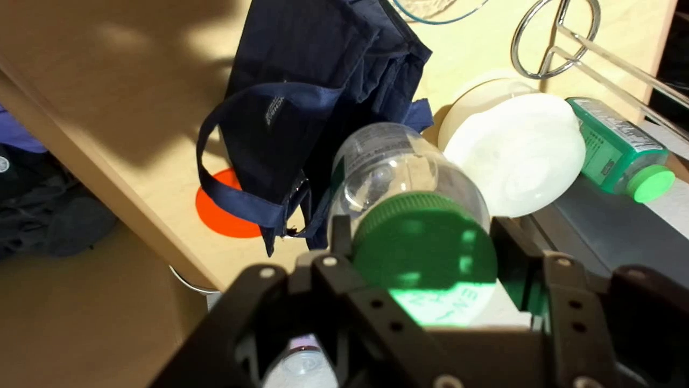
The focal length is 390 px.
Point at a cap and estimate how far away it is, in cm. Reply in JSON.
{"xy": [652, 181], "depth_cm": 56.6}
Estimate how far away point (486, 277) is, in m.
0.150
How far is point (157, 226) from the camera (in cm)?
66.8
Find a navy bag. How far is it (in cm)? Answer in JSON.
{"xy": [331, 58], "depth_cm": 32.4}
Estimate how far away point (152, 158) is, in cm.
58.3
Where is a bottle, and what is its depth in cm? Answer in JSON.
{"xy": [625, 159], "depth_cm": 57.5}
